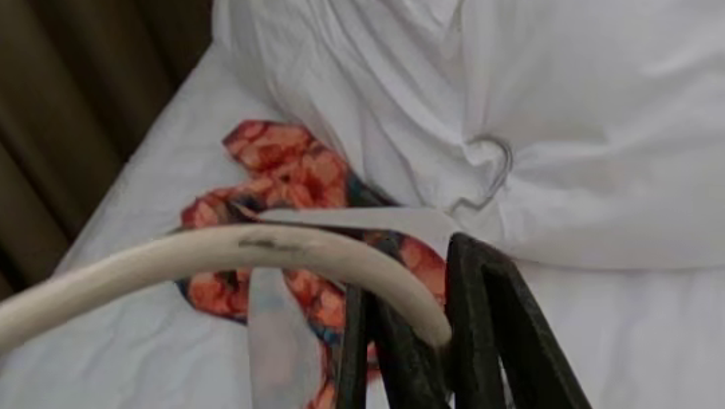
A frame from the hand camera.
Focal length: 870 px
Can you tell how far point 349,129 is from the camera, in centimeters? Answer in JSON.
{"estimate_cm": 105.9}

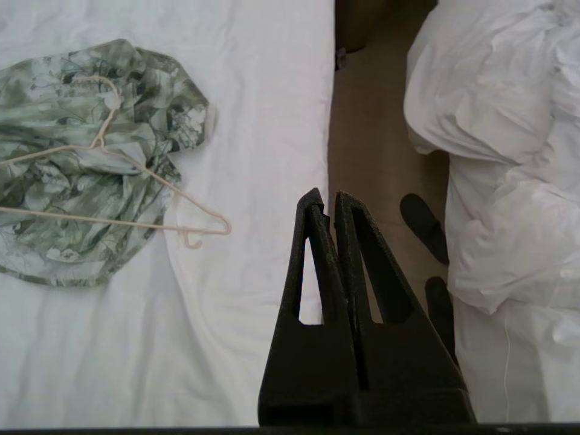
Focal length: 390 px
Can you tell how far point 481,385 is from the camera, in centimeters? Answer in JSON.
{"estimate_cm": 83.4}

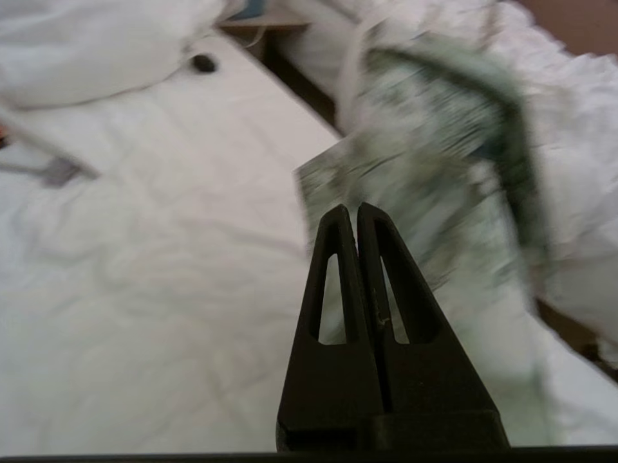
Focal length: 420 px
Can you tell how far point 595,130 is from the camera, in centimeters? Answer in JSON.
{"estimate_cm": 100.5}

